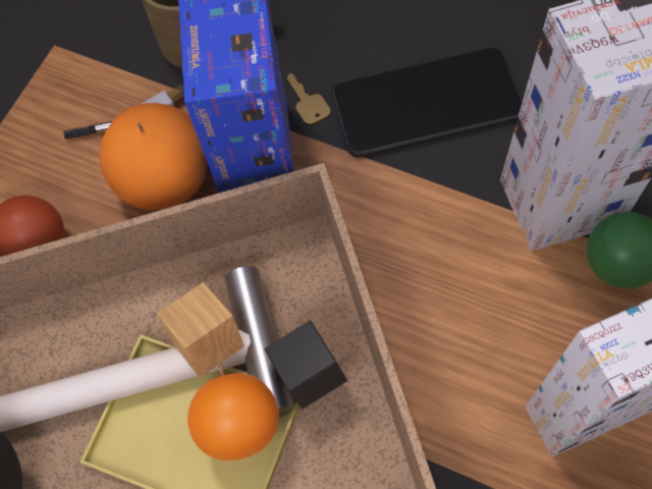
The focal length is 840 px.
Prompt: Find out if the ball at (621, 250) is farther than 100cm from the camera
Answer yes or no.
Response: No.

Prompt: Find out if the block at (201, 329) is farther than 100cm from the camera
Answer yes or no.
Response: No.

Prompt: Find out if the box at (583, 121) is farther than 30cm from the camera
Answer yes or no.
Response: Yes.

